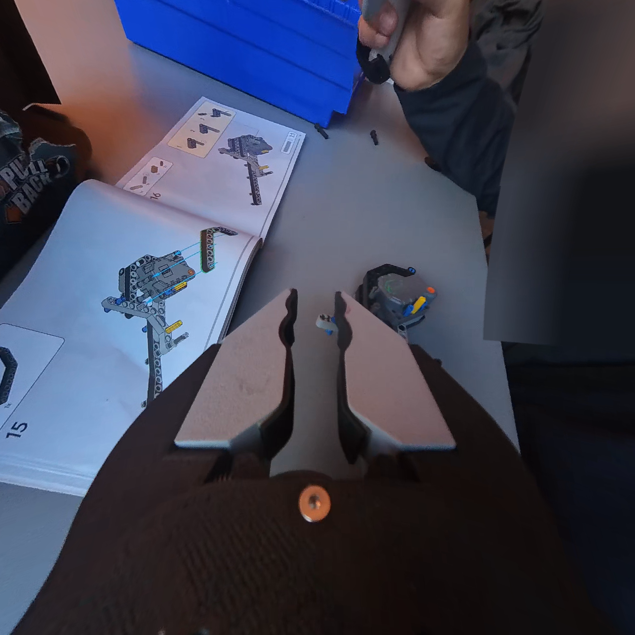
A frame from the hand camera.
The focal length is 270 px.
Q: Of the spot at pixel (48, 413) and the spot at pixel (447, 119), which one is farther from the camera?
A: Probably the spot at pixel (447, 119).
Q: nearer the camera? the spot at pixel (89, 207) or the spot at pixel (65, 420)
A: The spot at pixel (65, 420), it seems.
Q: How far does the spot at pixel (401, 249) lie from the point of view of this shot (cm)?
A: Looks like 28.2 centimetres.
Q: Find the distance between the spot at pixel (169, 348) and the camera. Report lengths in cm.
A: Around 16.4 centimetres.
Q: Estimate the real-world distance between the spot at pixel (447, 119) and the spot at pixel (401, 249). Report lengths in cm.
A: They're about 17.6 centimetres apart.
Q: What distance separates the spot at pixel (82, 160) from the camera (cm)?
A: It's 21.5 centimetres away.
